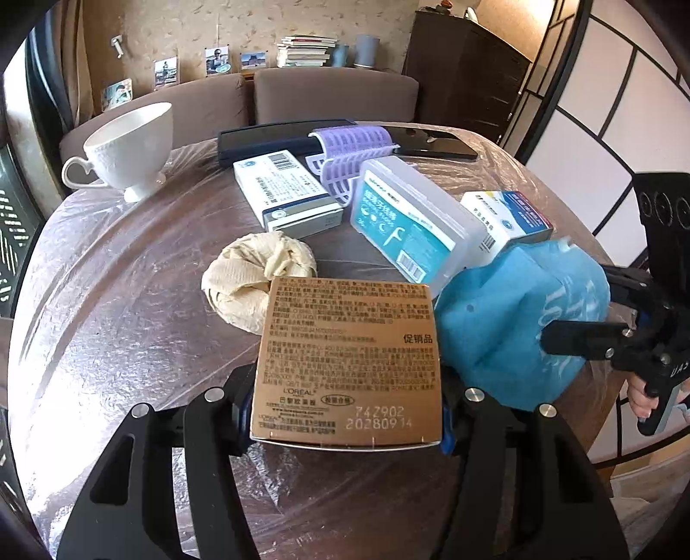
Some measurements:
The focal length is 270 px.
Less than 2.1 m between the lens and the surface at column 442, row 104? yes
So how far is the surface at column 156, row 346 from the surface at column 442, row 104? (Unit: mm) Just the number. 1789
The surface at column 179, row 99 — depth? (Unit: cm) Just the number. 78
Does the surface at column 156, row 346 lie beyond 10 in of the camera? no
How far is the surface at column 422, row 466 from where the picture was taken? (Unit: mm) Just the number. 101
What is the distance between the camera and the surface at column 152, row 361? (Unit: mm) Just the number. 112
